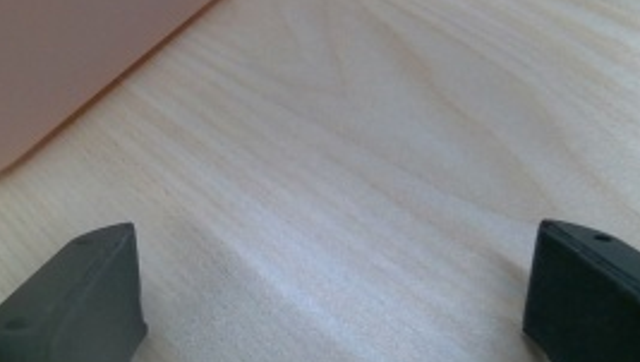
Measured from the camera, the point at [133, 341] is 10 cm away.
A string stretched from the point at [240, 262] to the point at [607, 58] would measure 10 cm.
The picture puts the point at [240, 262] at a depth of 11 cm.
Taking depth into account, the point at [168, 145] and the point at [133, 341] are 5 cm apart.
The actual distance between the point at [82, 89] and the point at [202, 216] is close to 4 cm.
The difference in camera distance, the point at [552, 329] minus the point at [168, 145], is -4 cm.
